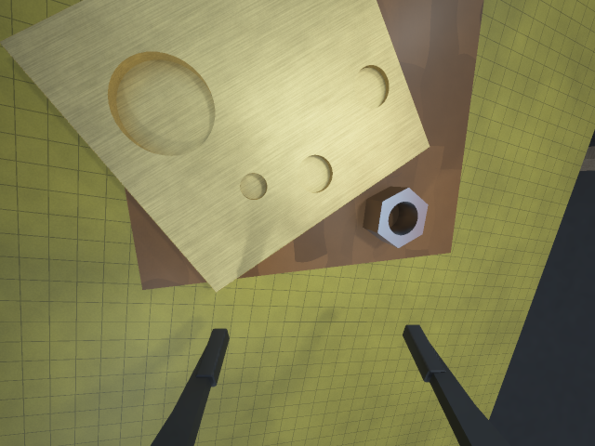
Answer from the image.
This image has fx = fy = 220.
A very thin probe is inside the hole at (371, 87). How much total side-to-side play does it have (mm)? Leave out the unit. 25
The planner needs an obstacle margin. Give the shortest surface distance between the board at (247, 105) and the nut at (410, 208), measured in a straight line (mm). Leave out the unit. 11
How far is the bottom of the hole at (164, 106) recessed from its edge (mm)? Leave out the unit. 8
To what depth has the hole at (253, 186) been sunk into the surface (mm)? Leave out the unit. 7
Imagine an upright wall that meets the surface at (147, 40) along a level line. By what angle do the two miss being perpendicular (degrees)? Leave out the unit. 0
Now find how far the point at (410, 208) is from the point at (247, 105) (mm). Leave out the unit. 132
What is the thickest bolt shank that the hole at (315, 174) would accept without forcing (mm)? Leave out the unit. 24
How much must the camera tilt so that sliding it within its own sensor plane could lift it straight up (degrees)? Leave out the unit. 72
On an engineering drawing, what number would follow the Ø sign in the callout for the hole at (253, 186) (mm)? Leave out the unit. 16
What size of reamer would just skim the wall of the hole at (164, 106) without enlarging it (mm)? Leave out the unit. 50
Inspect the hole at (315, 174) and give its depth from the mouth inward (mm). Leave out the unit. 5
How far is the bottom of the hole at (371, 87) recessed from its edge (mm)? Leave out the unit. 3
